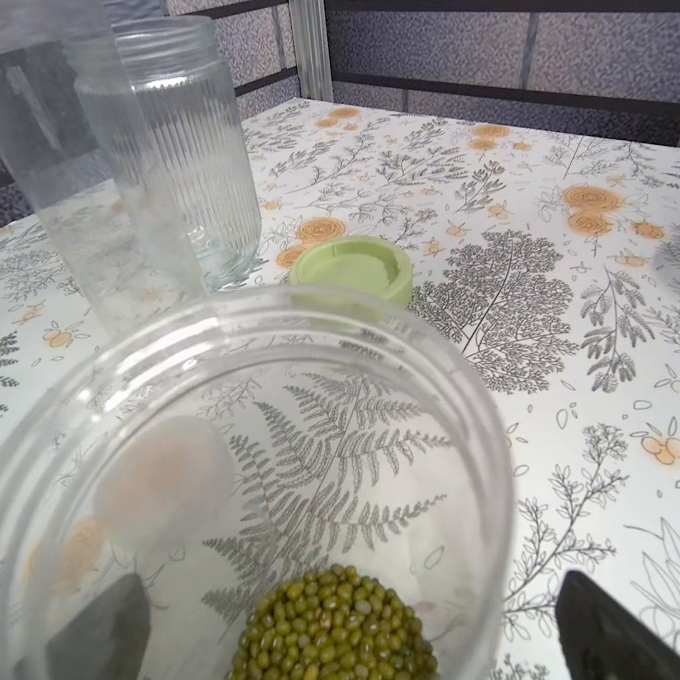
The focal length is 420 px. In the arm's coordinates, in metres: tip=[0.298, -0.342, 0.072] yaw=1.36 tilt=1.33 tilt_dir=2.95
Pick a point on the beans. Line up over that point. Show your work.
Beans: pixel (331, 642)
Spot straight below the gripper: (360, 651)
Error right in the picture: about -0.009 m
Error up in the picture: about 0.002 m
Picture right, in the arm's axes = (cos(yaw), sin(yaw)) = (cos(1.36), sin(1.36)) = (0.209, 0.978)
Picture up, in the arm's axes = (-sin(yaw), cos(yaw)) = (-0.978, 0.209)
Move = error right * picture right + error up * picture up = -0.009 * (0.209, 0.978) + 0.002 * (-0.978, 0.209) = (-0.004, -0.008) m
Goal = tip + move = (0.298, -0.342) + (-0.004, -0.008) = (0.294, -0.350) m
Length of the move = sqrt((-0.004)^2 + (-0.008)^2) = 0.009 m
Already lined up (within 0.02 m)? 0.009 < 0.02, so yes
